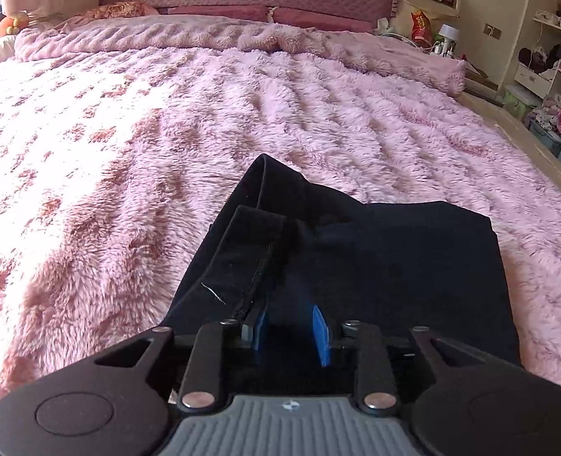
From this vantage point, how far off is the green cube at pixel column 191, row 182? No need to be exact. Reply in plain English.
I can't see the green cube here.
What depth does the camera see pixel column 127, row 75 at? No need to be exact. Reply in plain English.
It's about 522 mm away.
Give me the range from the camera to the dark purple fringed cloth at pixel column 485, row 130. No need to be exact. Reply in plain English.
I don't see the dark purple fringed cloth anywhere in the frame.
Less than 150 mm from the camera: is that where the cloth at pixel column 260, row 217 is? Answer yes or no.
no
